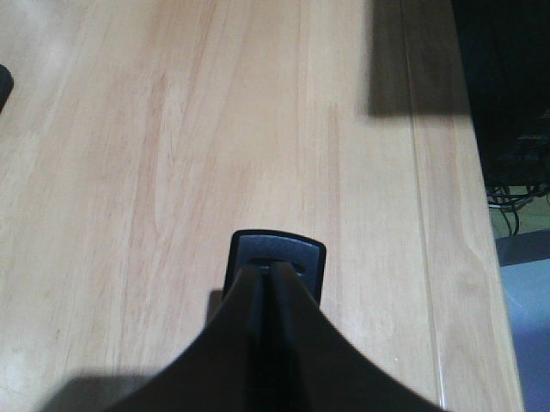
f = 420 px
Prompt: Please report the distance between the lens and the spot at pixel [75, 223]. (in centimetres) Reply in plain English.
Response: The z-distance from the camera to the spot at pixel [75, 223] is 24 centimetres.

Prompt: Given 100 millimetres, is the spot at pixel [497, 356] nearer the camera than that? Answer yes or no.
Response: No

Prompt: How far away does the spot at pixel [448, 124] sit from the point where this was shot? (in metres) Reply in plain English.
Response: The distance from the camera to the spot at pixel [448, 124] is 0.27 metres.

